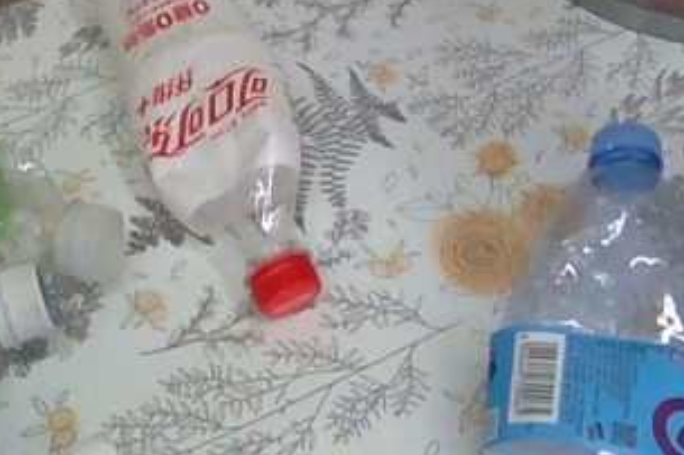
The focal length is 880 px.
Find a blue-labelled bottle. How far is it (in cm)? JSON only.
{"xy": [617, 388], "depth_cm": 30.6}
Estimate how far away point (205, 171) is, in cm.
39.3
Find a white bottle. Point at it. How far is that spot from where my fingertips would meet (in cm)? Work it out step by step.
Where the fingertips would meet: pixel (320, 453), depth ≈ 9.4 cm
White bottle: pixel (209, 108), depth ≈ 40.5 cm
Ahead = object depth - fingertip depth = 40.5 - 9.4 = 31.1 cm
Right of the fingertips ≈ -4.5 cm
Down from the fingertips ≈ -4.6 cm
Total distance = √(ahead² + right² + down²) = √(31.1² + (-4.5)² + (-4.6)²) = 31.8 cm
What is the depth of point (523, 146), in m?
0.442
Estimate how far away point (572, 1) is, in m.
0.513
